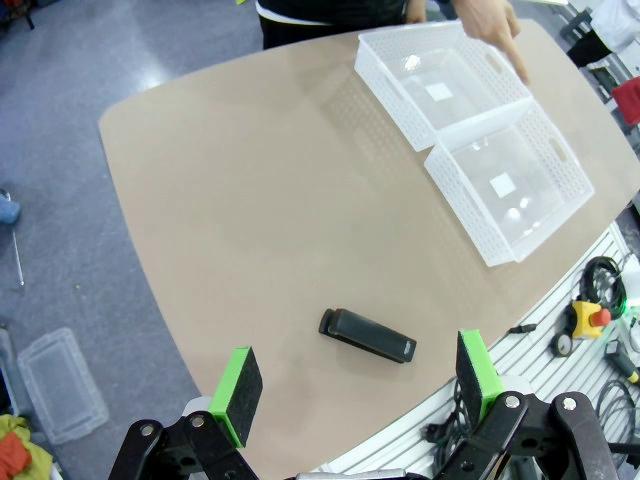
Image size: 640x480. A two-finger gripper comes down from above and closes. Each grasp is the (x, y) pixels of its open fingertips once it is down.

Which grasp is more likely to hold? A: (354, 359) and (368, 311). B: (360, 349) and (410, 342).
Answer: A

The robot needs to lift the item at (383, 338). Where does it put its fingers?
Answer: [[359, 356], [375, 318]]

